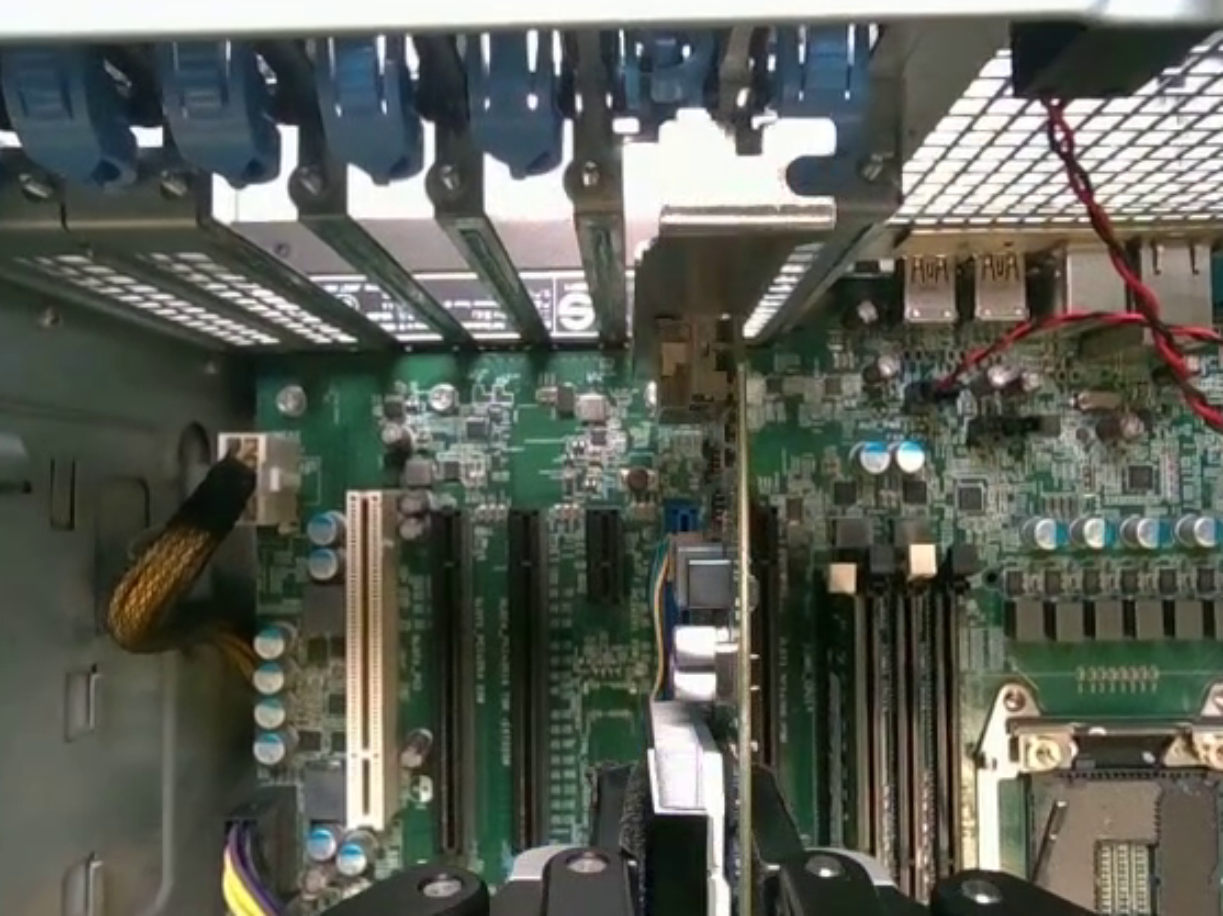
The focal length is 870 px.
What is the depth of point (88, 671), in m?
0.177
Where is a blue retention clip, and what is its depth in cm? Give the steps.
Position in the image: (367, 97)
Edge pixels: (323, 118), (414, 98)
Size in pixels = sqrt((414 - 323)^2 + (118 - 98)^2) = 93 px
Actual size: about 1.2 cm
Depth = focal length * actual size / size in pixels = 870 * 1.2 / 93 = 11.2 cm
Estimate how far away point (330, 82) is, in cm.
11.1
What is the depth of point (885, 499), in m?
0.233
